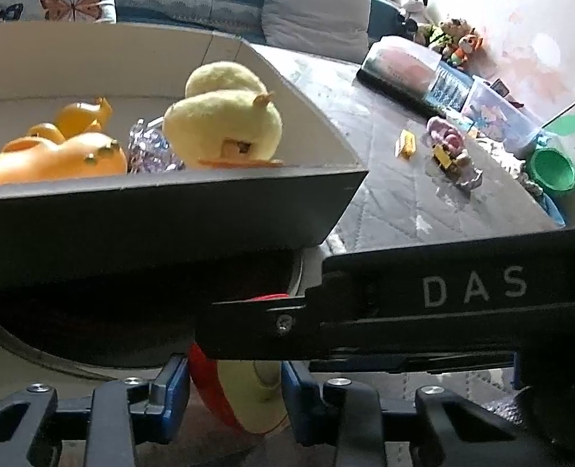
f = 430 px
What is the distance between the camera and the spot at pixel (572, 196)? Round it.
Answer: About 170 centimeters
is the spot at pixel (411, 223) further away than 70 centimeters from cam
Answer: No
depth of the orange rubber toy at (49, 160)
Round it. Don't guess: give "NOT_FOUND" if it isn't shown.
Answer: About 17 centimeters
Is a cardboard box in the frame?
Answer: Yes
